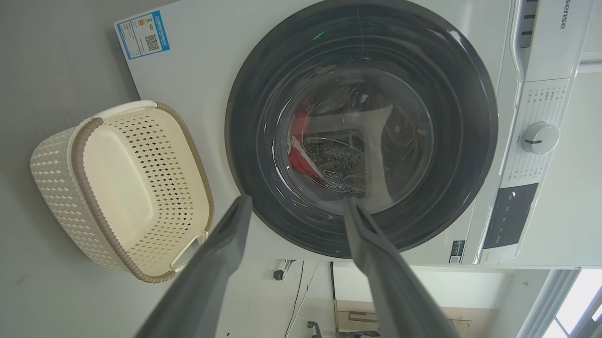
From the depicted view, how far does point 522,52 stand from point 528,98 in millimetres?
59

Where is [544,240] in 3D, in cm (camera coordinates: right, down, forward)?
(40.2, 12.0, 35.6)

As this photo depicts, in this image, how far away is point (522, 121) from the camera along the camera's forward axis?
283 millimetres

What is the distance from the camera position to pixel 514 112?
0.28m

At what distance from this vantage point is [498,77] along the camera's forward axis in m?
0.27

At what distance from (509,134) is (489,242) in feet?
0.62

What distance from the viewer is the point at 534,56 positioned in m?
0.25

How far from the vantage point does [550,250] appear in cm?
36.2

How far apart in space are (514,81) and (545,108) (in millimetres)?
56

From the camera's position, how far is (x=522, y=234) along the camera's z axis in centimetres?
35.5

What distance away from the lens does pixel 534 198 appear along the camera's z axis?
1.067ft

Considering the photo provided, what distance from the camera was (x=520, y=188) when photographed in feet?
1.05

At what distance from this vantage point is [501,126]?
0.29 meters

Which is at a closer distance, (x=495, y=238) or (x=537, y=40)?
(x=537, y=40)

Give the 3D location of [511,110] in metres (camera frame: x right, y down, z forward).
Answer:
(0.270, -0.073, 0.281)

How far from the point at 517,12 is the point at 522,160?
0.617ft

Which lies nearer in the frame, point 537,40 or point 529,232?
point 537,40

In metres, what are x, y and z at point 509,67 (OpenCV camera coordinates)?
(0.252, -0.121, 0.262)

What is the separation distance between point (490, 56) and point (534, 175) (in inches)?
7.24

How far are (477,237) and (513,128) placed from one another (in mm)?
184
